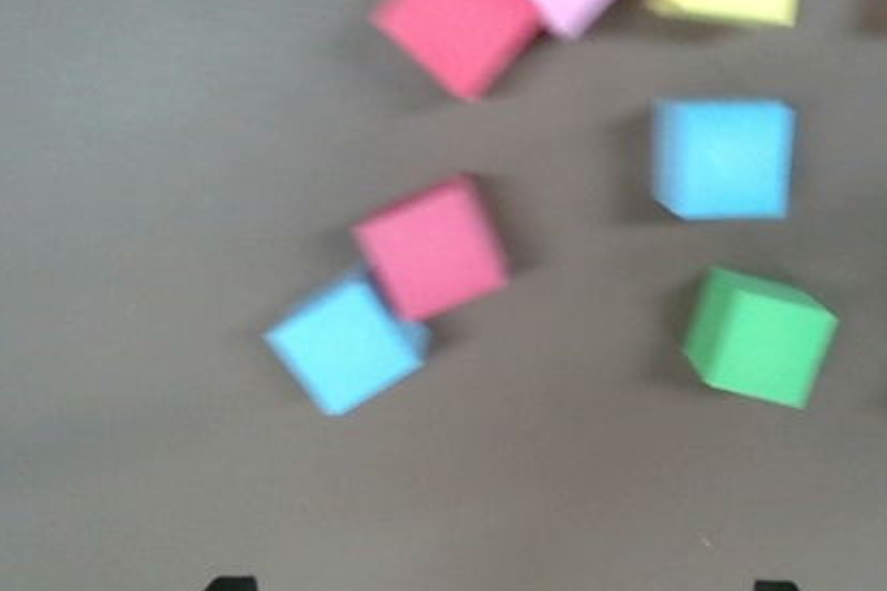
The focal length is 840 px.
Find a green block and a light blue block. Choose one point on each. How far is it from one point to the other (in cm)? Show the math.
Green block: pixel (758, 337), depth ~ 49.0 cm
Light blue block: pixel (719, 147), depth ~ 45.7 cm
Gap in the image plane ~ 10.9 cm
Depth gap = 49.0 - 45.7 = 3.3 cm
Distance = sqrt(gap in the image plane**2 + depth gap**2) = sqrt(10.9**2 + 3.3**2) = 11.4 cm
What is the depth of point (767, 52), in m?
0.503
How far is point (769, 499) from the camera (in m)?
0.590
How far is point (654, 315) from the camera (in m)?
0.545
